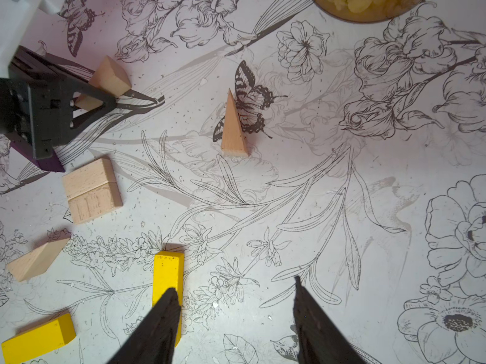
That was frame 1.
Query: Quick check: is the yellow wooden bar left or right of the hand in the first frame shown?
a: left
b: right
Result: a
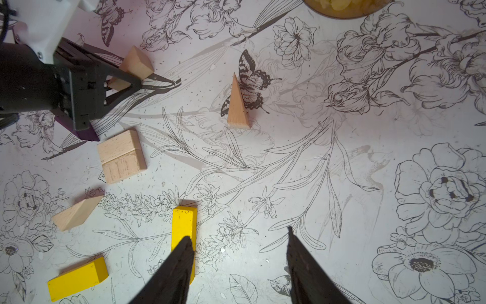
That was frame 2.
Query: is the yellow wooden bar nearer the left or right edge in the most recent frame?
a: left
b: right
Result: a
